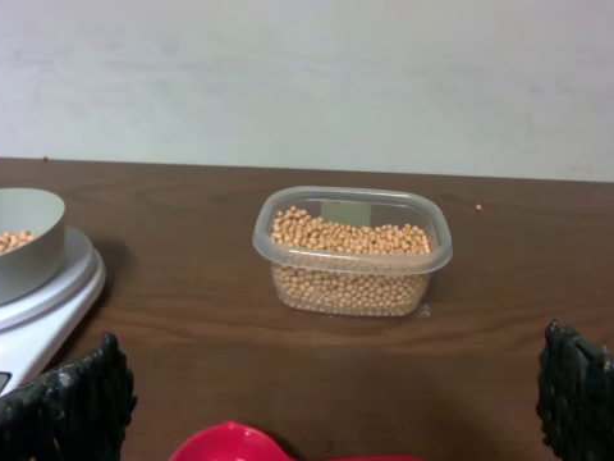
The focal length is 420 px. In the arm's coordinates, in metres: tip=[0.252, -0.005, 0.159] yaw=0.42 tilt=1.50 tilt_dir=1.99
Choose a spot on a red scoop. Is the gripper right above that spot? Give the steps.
Red scoop: at (229, 442)
Spot straight below the gripper: below the picture
Error right in the picture ≈ -0.050 m
Error up in the picture ≈ 0.075 m
Picture right, in the arm's axes = (cos(yaw), sin(yaw)) = (cos(0.42), sin(0.42)) = (0.913, 0.408)
Picture up, in the arm's axes = (-sin(yaw), cos(yaw)) = (-0.408, 0.913)
Move = error right × picture right + error up × picture up = -0.050 × (0.913, 0.408) + 0.075 × (-0.408, 0.913) = (-0.076, 0.048) m
Target = tip + move = (0.252, -0.005) + (-0.076, 0.048) = (0.176, 0.043) m
Distance to move = √((-0.076)² + 0.048²) = 0.090 m
Lined up (within 0.02 m)? 0.090 ≥ 0.02, so no
